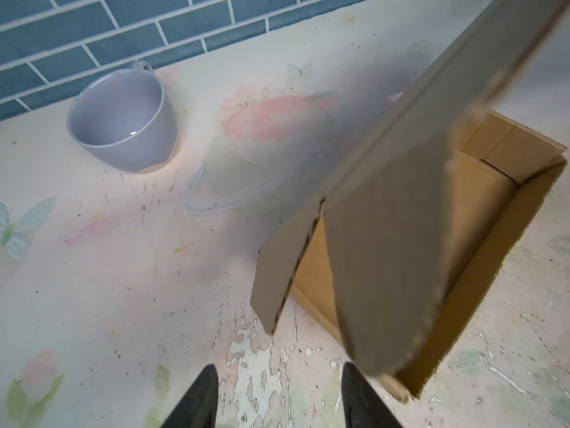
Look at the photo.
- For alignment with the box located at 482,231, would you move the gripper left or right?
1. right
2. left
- 1. right
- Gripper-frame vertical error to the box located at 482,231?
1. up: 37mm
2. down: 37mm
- 2. down: 37mm
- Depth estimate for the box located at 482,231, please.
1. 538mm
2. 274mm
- 2. 274mm
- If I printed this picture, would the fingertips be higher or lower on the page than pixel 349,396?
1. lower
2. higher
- 2. higher
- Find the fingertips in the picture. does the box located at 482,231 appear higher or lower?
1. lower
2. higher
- 2. higher
